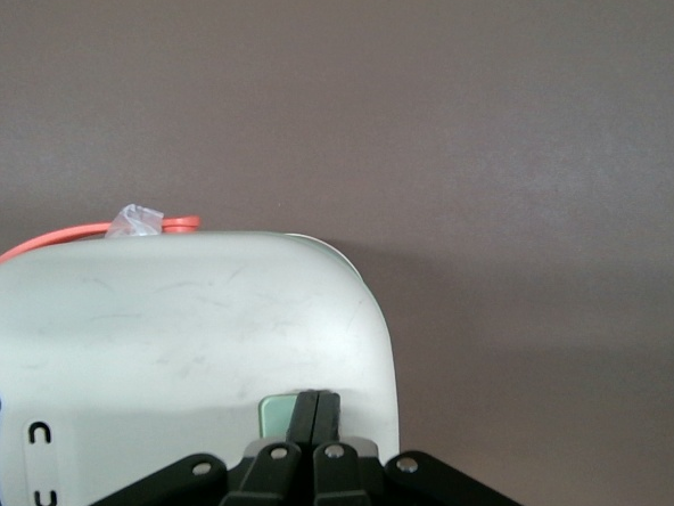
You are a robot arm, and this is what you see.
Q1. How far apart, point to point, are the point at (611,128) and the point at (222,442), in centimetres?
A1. ~34.4 centimetres

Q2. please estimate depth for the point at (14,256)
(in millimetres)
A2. 180 millimetres from the camera.

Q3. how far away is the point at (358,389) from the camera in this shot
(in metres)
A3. Looks like 0.164 metres.

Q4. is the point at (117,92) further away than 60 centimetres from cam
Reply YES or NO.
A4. NO

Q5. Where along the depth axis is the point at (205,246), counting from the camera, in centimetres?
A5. Maybe 17.3 centimetres.

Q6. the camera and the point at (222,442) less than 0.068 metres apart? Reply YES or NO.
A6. NO

